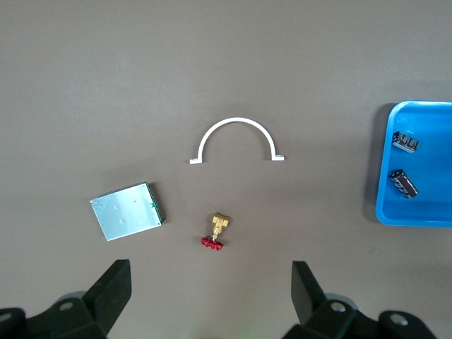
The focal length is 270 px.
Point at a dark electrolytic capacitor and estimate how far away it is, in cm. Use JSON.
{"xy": [399, 178], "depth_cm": 57.2}
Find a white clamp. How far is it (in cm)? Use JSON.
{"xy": [275, 157], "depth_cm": 57.2}
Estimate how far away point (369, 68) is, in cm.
55.6
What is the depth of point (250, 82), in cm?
56.7
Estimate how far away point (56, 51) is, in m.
0.561
